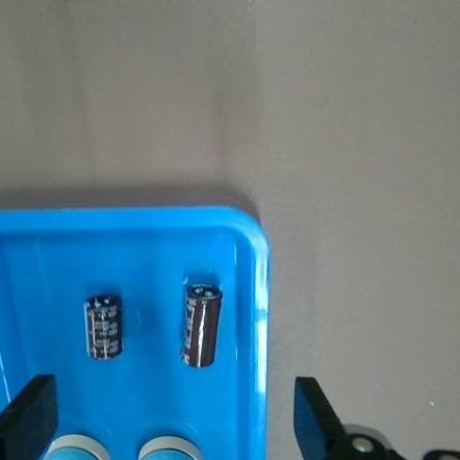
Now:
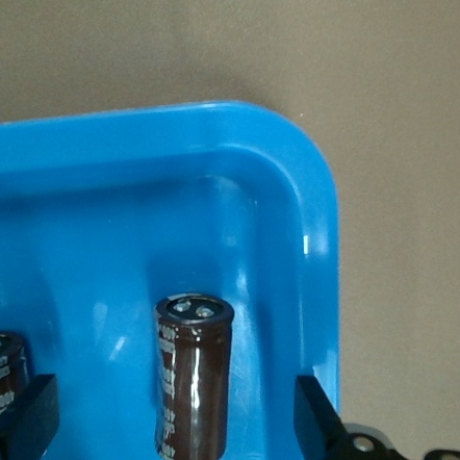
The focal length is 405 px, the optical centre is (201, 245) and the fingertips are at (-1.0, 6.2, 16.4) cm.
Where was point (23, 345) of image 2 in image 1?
[121, 302]
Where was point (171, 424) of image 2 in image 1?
[189, 344]
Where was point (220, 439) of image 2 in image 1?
[212, 353]
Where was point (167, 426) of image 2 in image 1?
[187, 345]
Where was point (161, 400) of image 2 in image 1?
[185, 333]
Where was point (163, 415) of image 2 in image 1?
[185, 340]
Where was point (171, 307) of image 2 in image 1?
[193, 290]
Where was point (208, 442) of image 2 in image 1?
[206, 355]
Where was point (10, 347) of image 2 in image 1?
[116, 302]
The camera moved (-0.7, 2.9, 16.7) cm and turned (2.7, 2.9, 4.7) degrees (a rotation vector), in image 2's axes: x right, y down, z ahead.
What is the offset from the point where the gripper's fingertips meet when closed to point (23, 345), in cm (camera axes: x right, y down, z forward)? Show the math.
In image 1: (121, 302)
Lens distortion: small
With the camera's turn undone = (121, 302) rotated by (-2.7, -2.9, -4.7) degrees = (105, 330)
Disparity in x = 105 - 23 = 82 px
Pixels from centre = 105 - 201 = -96 px
Depth = (focal length · move right - pixels from centre · move ahead) / disparity = (405 · (-0.7) - (-96) · 16.7) / 82 = (-283.5 - (-1603.2)) / 82 = 1319.7 / 82 = 16.1 cm
Right of the camera = (x - centre x) · depth / focal length = (23 - 201) · 16.1 / 405 = -7.1 cm
Down from the camera = (y - centre y) · depth / focal length = (345 - 245) · 16.1 / 405 = 4.0 cm
From the fingertips = (right, down, depth) - fingertips = (-7.1, 4.0, 16.1) - (-1.0, 6.2, 16.4) = (-6.1, -2.2, -0.3) cm
Is that point where the fingertips would close? no
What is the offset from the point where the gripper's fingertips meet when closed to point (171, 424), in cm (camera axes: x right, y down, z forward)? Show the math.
In image 1: (189, 344)
Lens distortion: small
With the camera's turn undone = (189, 344) rotated by (-2.7, -2.9, -4.7) degrees = (177, 366)
Disparity in y = 366 - 424 = -58 px
Pixels from centre = 366 - 245 = 121 px
Depth = (focal length · move down - pixels from centre · move ahead) / disparity = (405 · 2.9 - 121 · 16.7) / (-58) = (1174.5 - 2020.7) / (-58) = -846.2 / (-58) = 14.6 cm
Right of the camera = (x - centre x) · depth / focal length = (171 - 201) · 14.6 / 405 = -1.1 cm
Down from the camera = (y - centre y) · depth / focal length = (424 - 245) · 14.6 / 405 = 6.5 cm
From the fingertips = (right, down, depth) - fingertips = (-1.1, 6.5, 14.6) - (-1.0, 6.2, 16.4) = (-0.1, 0.3, -1.8) cm
Is that point where the fingertips would close? yes
